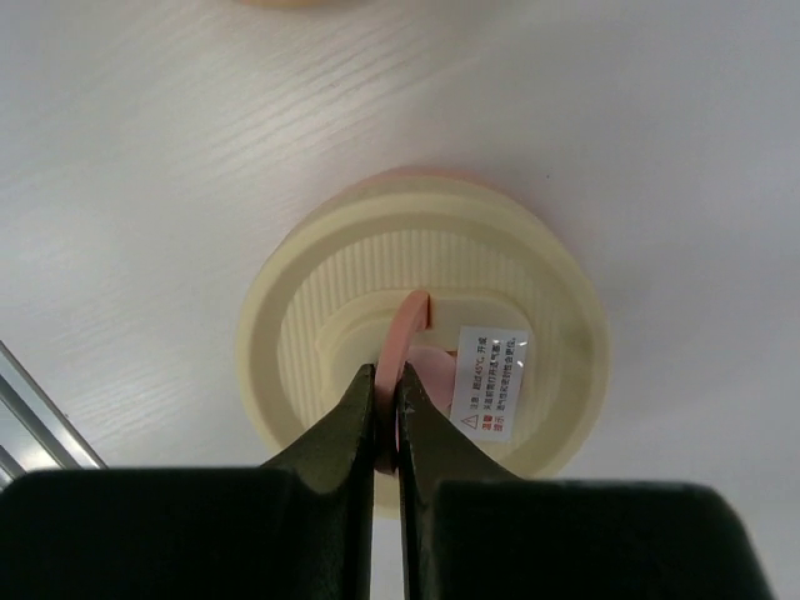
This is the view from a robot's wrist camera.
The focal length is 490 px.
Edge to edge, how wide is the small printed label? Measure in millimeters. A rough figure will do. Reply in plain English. The width of the small printed label is 20 mm.
